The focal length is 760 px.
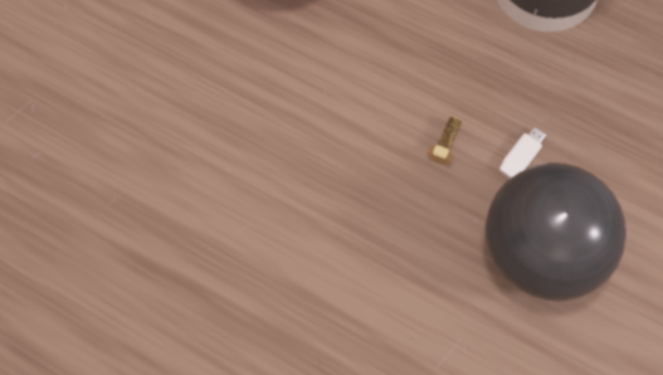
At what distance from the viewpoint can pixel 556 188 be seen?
1.110 feet

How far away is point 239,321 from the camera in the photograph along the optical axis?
1.300ft

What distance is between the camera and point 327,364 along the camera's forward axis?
0.39 metres

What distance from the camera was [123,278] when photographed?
0.41 metres

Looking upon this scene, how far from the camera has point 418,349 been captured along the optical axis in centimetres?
38.5

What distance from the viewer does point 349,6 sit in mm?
449

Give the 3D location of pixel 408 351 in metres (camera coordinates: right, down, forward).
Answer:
(0.039, 0.082, 0.385)

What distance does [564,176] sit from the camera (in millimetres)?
343

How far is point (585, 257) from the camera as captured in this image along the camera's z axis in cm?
33.2

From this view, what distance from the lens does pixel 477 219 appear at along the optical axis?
40.3 centimetres

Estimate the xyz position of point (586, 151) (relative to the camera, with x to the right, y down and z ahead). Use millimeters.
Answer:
(141, -20, 410)
